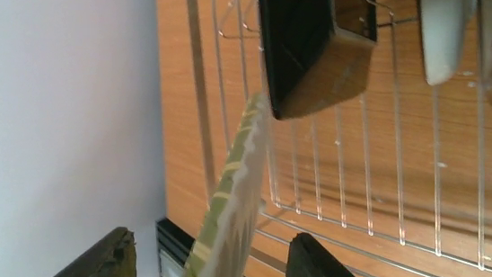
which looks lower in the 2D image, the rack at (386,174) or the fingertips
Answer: the fingertips
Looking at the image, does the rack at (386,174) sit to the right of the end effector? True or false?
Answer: true
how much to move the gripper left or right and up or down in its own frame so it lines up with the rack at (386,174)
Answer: 16.6cm to the right, 12.9cm down
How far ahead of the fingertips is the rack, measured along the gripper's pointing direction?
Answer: 21.1cm
